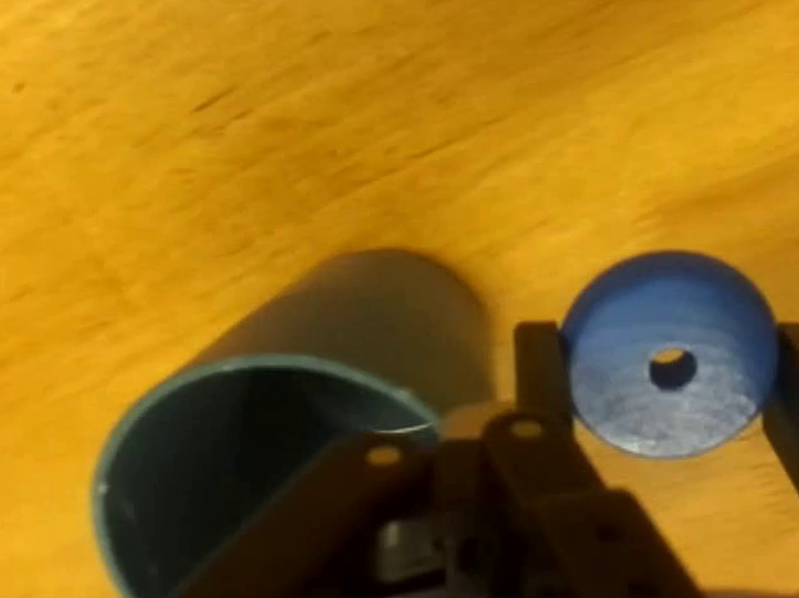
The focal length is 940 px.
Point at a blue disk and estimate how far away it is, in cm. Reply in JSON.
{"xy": [669, 325], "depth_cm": 15.4}
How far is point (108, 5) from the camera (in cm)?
21.8
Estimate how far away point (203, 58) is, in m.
0.22
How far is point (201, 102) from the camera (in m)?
0.23
